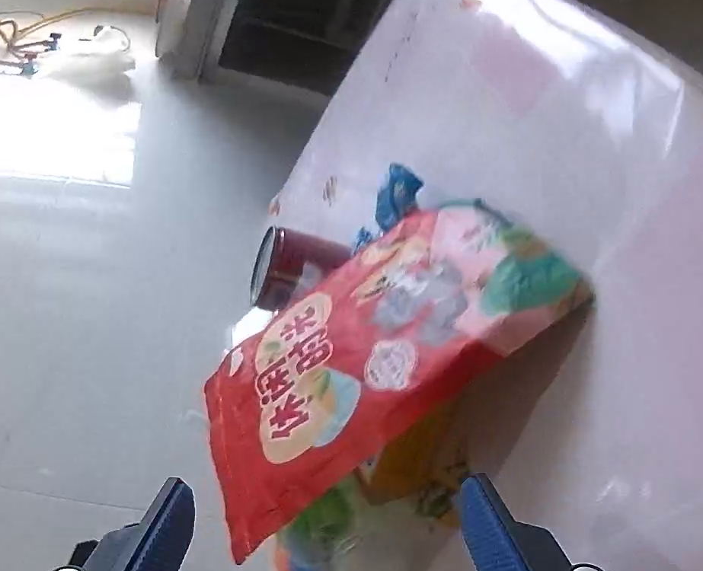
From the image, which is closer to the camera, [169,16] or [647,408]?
[647,408]

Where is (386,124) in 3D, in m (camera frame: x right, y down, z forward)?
(0.030, -0.136, 0.376)

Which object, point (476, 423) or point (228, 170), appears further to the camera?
point (228, 170)

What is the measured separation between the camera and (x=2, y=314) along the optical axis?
60.1 cm

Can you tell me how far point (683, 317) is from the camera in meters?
0.112

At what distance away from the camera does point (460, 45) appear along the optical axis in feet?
0.920

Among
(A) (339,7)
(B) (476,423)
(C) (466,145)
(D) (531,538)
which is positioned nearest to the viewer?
(D) (531,538)

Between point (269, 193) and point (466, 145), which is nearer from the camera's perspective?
point (466, 145)

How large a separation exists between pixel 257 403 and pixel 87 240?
0.695 meters

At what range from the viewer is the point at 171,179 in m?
0.949

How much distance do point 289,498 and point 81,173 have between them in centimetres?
92.2

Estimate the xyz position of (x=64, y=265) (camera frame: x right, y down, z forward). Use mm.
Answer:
(-496, -55, 709)

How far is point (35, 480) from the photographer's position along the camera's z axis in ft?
1.591

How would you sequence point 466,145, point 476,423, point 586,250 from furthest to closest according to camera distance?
point 466,145 → point 476,423 → point 586,250

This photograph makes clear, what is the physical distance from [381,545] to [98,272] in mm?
705

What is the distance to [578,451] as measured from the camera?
0.135 meters

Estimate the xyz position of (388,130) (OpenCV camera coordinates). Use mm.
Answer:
(30, -127, 368)

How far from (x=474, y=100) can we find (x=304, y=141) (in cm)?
106.9

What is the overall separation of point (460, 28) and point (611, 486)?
0.292 meters

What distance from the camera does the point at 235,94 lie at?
4.173ft

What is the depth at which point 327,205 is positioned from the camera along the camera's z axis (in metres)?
0.479

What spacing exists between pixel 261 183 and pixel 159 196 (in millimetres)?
247

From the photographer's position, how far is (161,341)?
0.709 meters
